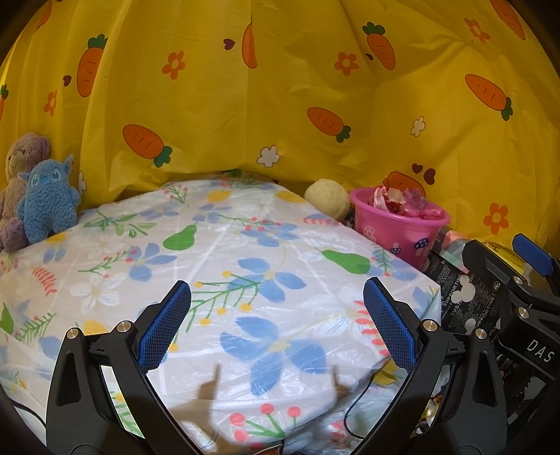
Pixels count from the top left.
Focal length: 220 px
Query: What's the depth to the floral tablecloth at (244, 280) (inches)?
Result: 11.0
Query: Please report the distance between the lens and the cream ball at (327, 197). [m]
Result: 0.582
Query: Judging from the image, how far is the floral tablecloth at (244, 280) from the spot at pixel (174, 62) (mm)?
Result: 560
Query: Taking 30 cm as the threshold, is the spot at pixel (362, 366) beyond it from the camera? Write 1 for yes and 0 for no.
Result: 0
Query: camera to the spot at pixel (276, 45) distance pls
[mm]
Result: 482
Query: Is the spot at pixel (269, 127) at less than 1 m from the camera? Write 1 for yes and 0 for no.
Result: 1
